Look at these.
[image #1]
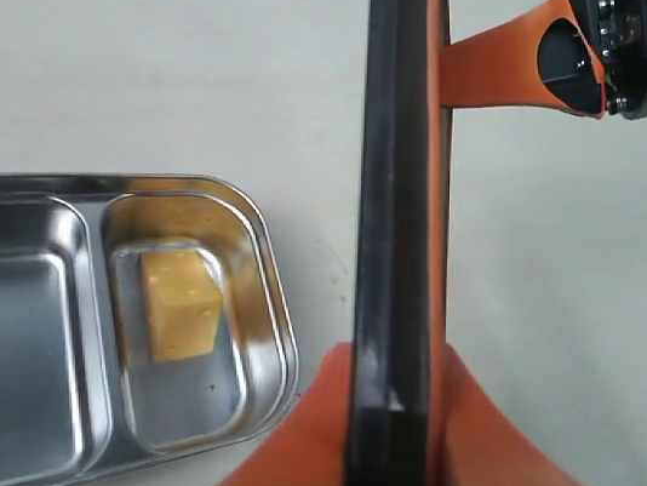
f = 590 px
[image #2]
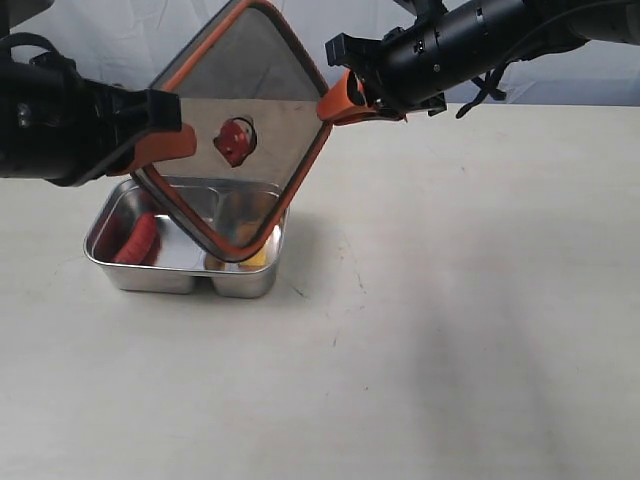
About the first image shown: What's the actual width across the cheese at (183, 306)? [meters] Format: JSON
{"estimate_m": 0.043}
